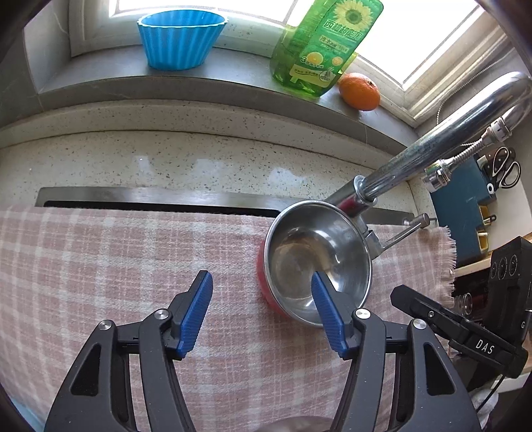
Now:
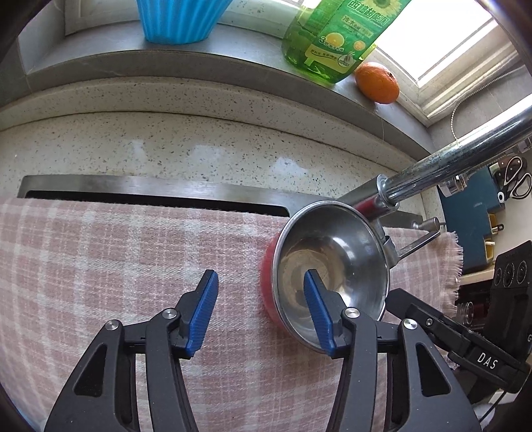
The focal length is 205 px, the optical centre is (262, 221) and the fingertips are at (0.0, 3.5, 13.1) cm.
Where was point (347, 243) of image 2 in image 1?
[330, 236]
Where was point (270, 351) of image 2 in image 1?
[268, 334]
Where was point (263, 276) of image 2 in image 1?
[259, 267]
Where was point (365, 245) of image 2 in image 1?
[347, 238]
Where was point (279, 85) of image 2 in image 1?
[268, 103]
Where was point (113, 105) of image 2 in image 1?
[122, 124]
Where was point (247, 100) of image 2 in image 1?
[241, 117]
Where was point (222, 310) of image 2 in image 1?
[226, 297]
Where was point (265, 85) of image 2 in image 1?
[256, 103]
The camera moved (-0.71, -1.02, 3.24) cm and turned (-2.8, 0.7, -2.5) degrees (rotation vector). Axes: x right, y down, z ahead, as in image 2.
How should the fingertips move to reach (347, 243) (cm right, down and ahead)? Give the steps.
Match in image 1: (330, 236)
Lens distortion: too large to triangulate
Depth by eye ≈ 16.5 cm
Right of the camera ≈ 7.3 cm
Down from the camera ≈ 1.9 cm
Offset = (right, down, depth) - fingertips = (7.3, 1.9, 16.5) - (0.0, 3.5, 13.1) = (7.3, -1.6, 3.4) cm
Would closing now pinch that exact spot? no
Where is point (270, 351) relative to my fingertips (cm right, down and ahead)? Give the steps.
Match in image 1: (268, 334)
Lens distortion: too large to triangulate
Depth by eye ≈ 14.9 cm
Right of the camera ≈ 0.6 cm
Down from the camera ≈ 11.1 cm
Offset = (right, down, depth) - fingertips = (0.6, 11.1, 14.9) - (0.0, 3.5, 13.1) = (0.6, 7.6, 1.8) cm
Would closing now pinch that exact spot? no
